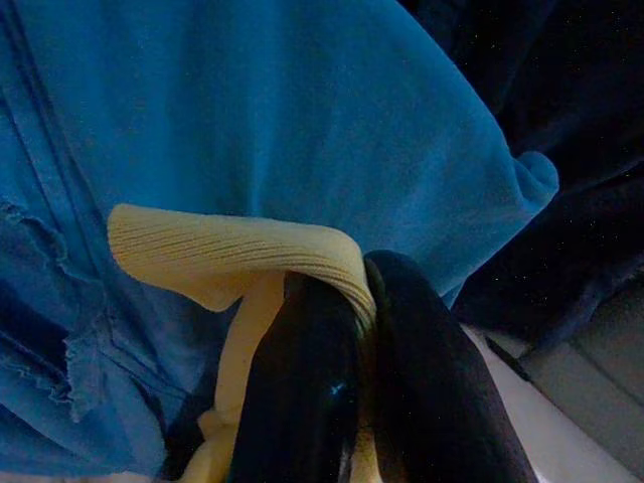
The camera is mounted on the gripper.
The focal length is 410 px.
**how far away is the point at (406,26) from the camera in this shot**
94 mm.

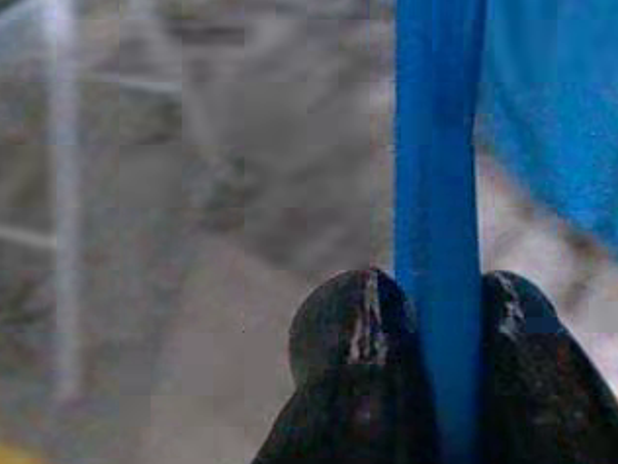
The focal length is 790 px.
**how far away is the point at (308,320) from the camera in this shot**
89 mm.

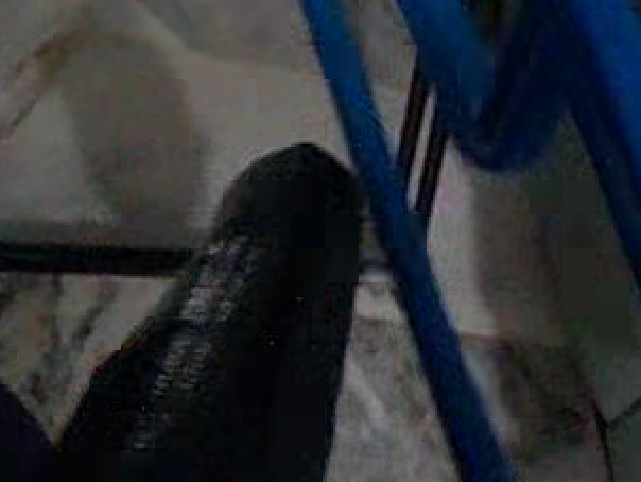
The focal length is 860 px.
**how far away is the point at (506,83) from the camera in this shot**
87 mm.

